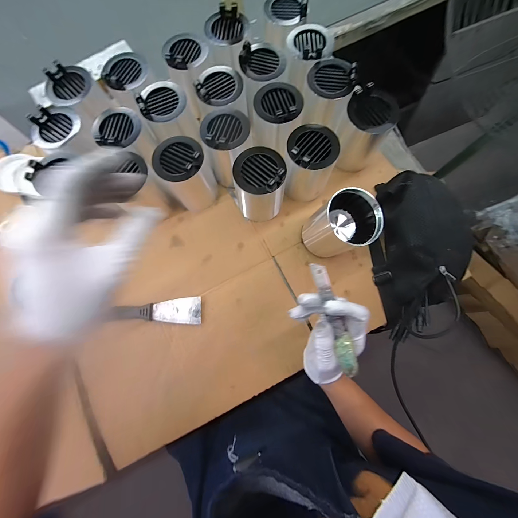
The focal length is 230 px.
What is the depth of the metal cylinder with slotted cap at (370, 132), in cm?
42.9
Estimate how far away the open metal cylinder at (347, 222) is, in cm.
39.3
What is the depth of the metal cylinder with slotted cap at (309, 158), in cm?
41.5
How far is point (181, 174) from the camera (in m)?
0.379
